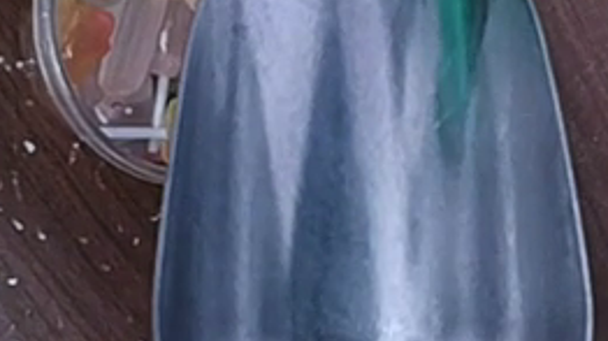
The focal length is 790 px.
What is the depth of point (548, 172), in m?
0.112
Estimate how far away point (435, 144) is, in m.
0.114
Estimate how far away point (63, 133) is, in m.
0.220
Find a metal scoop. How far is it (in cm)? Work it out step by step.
Location: (372, 295)
Edges: (156, 302), (590, 302)
Apparent size = 590 - 156 = 434 px
Physical size ≈ 5.7 cm
Distance from the camera = focal length · physical size / apparent size = 790 · 5.7 / 434 = 10.4 cm
